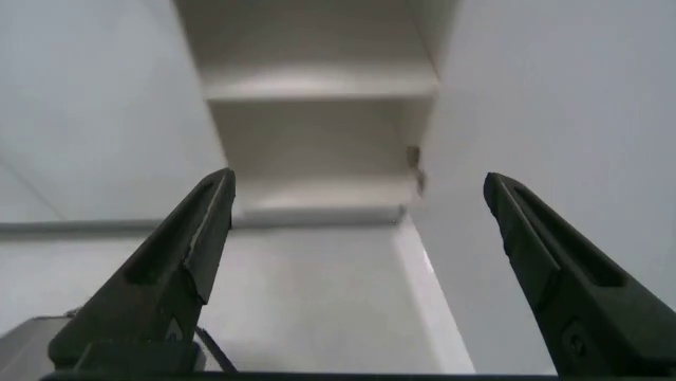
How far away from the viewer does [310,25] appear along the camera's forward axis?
687mm

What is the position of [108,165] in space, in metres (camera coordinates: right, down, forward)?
(-0.424, -0.046, 0.638)

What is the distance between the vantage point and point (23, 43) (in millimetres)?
456

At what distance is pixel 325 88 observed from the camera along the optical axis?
560 millimetres

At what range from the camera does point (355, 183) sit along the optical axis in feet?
2.568

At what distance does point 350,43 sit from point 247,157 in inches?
14.11

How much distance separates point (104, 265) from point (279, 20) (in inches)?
27.03

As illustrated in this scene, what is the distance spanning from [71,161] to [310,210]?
0.458m

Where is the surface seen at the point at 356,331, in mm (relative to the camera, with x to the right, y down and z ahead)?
(41, 286, 695)

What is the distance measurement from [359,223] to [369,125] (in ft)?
0.833

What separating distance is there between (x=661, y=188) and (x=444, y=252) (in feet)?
1.356

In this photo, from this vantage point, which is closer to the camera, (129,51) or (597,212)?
(597,212)

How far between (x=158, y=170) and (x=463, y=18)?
57.5 cm

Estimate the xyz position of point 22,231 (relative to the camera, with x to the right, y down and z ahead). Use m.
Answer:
(-0.791, 0.103, 0.863)

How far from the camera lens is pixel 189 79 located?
504 mm

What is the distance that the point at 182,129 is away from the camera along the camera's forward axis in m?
0.575

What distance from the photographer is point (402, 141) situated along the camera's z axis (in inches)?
32.04

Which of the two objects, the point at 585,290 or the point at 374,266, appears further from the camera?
the point at 374,266

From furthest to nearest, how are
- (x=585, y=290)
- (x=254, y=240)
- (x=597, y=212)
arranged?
(x=254, y=240)
(x=597, y=212)
(x=585, y=290)

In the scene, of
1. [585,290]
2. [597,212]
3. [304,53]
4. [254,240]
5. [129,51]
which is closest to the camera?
[585,290]

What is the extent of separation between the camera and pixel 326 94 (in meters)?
0.547

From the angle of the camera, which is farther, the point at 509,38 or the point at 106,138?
the point at 106,138

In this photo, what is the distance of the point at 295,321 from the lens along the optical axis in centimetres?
71.0
